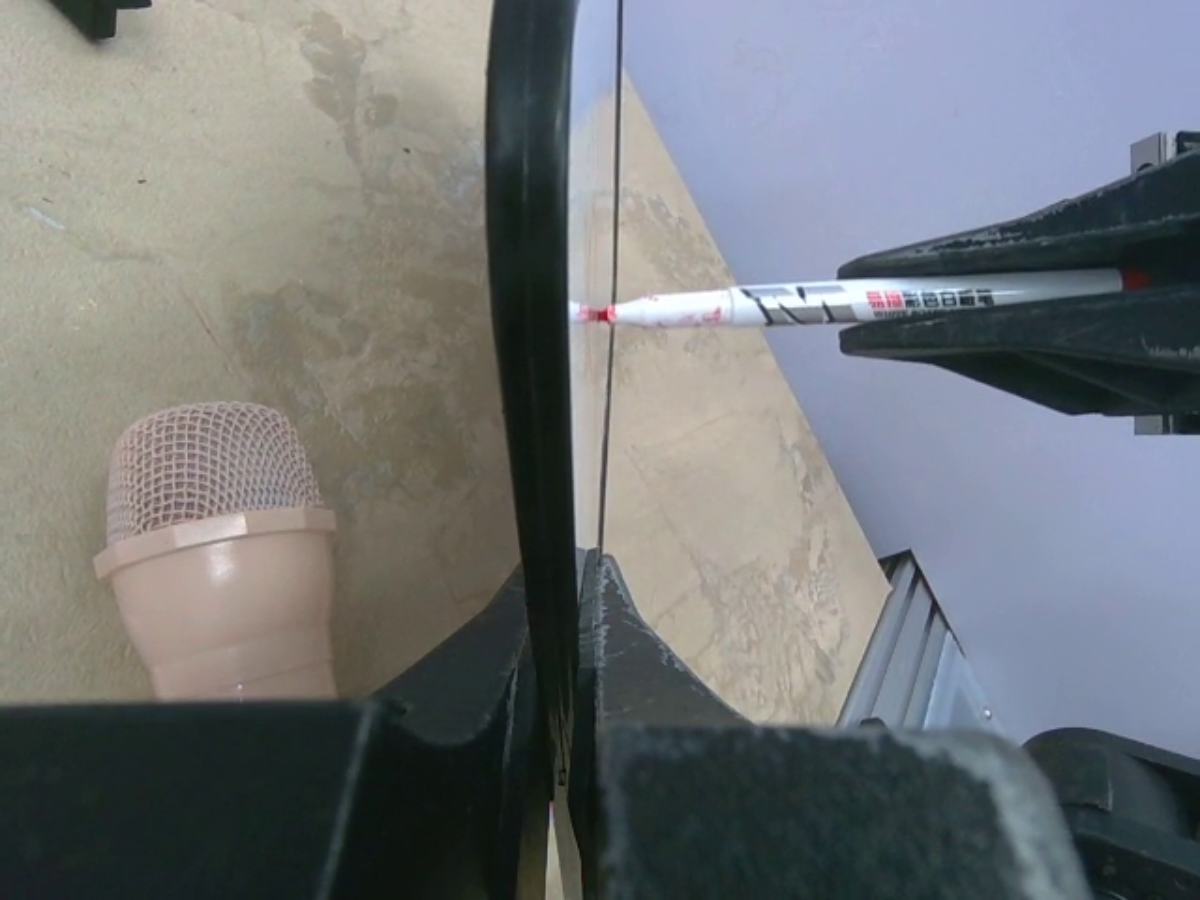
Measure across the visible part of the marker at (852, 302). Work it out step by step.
Physical size: about 1.1 cm
Endpoints: (851, 279), (853, 324)
Size in pixels = sqrt((853 - 851)^2 + (324 - 279)^2) = 45 px
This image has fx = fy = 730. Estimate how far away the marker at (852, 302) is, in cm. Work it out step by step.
Depth = focal length * physical size / size in pixels = 730 * 1.1 / 45 = 17.8 cm
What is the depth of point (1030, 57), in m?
0.447
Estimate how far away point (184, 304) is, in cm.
21.0
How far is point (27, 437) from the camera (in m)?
0.169
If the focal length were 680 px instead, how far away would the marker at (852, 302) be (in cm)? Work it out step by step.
Depth = focal length * physical size / size in pixels = 680 * 1.1 / 45 = 16.6 cm
